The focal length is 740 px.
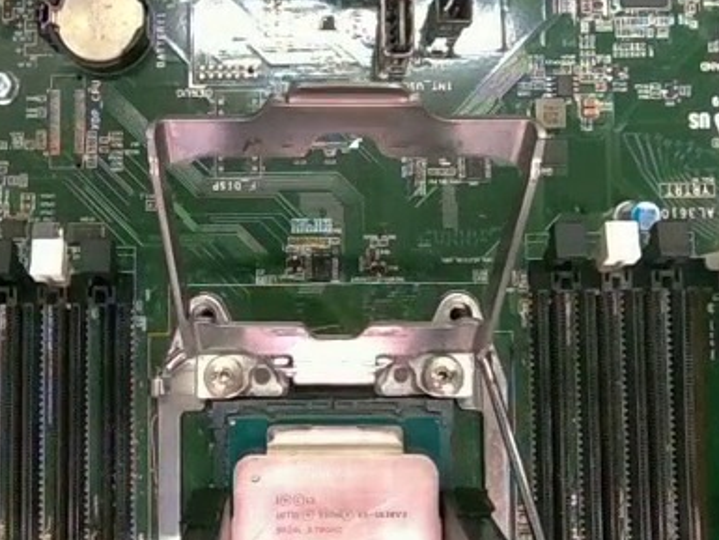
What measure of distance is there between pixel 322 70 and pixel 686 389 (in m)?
0.10

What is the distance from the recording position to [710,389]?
6.28 inches

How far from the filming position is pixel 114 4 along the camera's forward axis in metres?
0.16

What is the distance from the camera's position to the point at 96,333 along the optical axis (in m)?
0.16

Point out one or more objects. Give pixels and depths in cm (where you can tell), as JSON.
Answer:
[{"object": "coin battery", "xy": [98, 17], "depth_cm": 15.5}, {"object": "cpu cover", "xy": [344, 116]}]

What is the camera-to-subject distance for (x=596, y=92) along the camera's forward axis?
169mm

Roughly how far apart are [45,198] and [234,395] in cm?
6.1

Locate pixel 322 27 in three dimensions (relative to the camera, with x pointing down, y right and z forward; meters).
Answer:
(-0.055, -0.009, 0.165)

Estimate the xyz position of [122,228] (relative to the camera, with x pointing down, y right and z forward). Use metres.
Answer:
(-0.009, -0.053, 0.161)

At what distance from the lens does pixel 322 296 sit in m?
0.16

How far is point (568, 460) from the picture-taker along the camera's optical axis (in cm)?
16.5

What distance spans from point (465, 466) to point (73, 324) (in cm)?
9.0

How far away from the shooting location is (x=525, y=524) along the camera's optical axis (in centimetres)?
16.5

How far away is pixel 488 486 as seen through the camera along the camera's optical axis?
16.5cm

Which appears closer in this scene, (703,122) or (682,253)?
(682,253)
